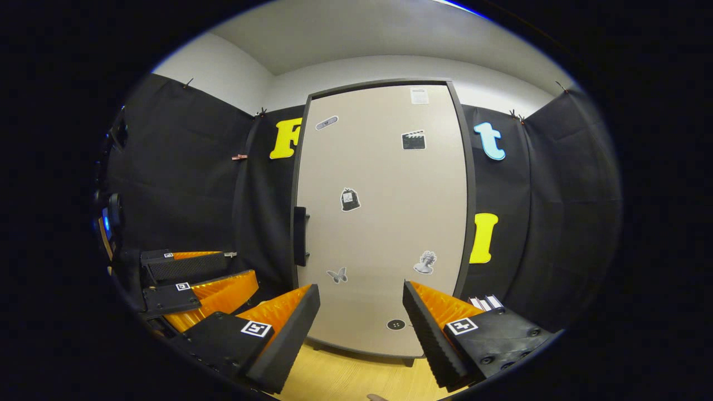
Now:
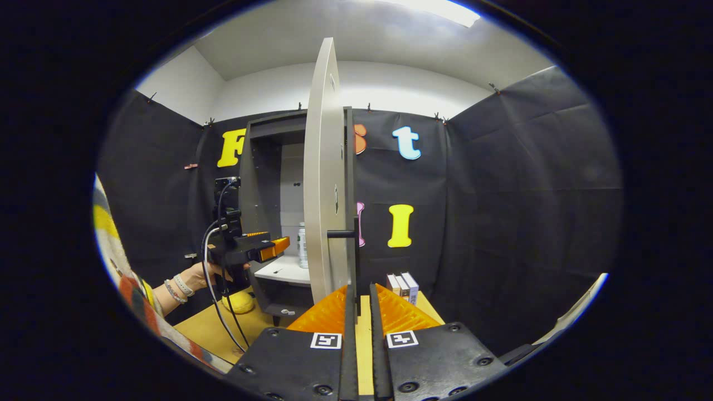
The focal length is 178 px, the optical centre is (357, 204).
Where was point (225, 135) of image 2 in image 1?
[279, 124]
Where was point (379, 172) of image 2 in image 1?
hidden
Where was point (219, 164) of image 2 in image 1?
[272, 155]
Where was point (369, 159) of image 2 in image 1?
hidden
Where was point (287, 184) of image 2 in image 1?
hidden
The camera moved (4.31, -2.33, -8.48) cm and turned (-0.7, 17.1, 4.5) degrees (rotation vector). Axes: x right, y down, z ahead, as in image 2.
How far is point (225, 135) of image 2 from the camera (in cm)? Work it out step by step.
Match in image 1: (279, 124)
Lens distortion: too large to triangulate
Depth by eye ≈ 96.5 cm
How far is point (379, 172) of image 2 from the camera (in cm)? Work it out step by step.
Match in image 1: hidden, so can't triangulate
Depth by eye ≈ 107.2 cm
